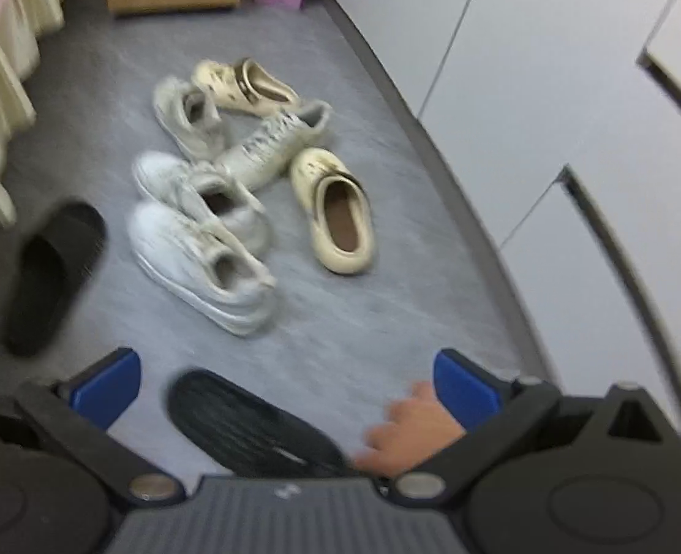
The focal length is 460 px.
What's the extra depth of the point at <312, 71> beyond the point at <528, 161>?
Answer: 44.5 cm.
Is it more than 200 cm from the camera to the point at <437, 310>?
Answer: No.
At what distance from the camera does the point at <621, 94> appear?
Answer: 47.5 cm.
